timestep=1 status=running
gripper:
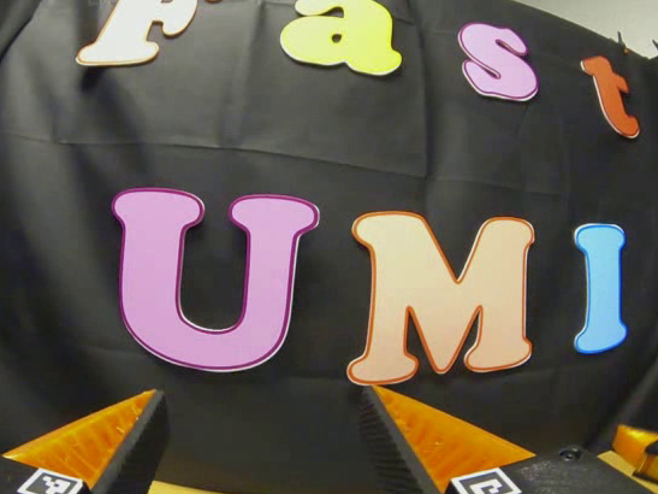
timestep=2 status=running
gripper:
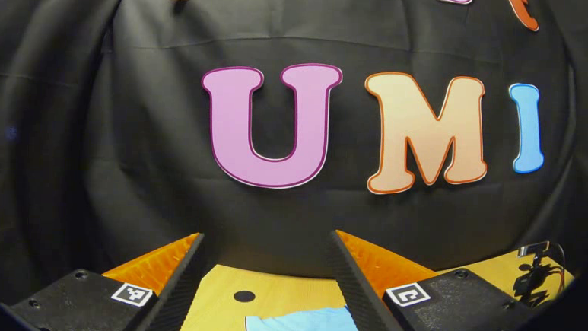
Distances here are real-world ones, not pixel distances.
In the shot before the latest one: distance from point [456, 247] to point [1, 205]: 76.2 centimetres
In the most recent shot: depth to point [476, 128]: 44.4 centimetres
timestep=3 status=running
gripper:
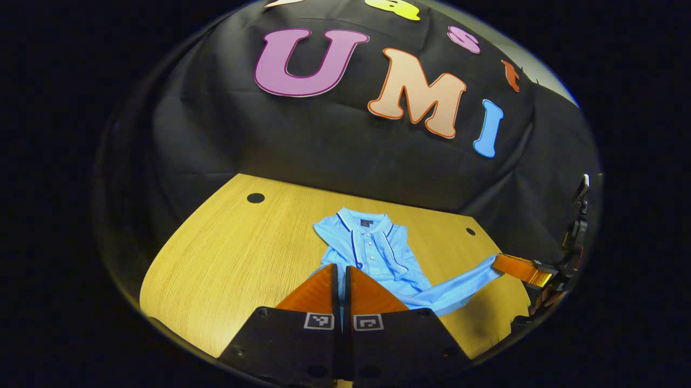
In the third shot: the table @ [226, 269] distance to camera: 23.7 centimetres
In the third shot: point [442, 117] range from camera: 41.3 centimetres
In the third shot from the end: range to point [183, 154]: 55.0 centimetres
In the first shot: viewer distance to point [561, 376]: 56.8 centimetres
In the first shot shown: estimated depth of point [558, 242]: 60.0 centimetres
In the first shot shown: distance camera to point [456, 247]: 57.6 centimetres
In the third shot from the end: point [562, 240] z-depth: 60.2 centimetres
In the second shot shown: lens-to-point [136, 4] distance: 48.6 centimetres
